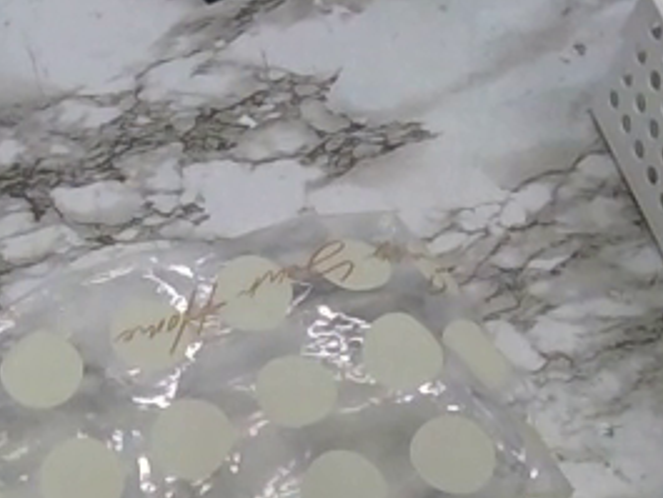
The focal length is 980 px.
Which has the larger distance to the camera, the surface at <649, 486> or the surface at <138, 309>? surface at <649, 486>
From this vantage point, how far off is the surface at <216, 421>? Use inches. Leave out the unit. 13.4
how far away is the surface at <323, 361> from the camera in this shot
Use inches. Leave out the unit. 13.8
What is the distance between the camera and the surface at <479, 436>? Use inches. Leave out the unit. 13.3
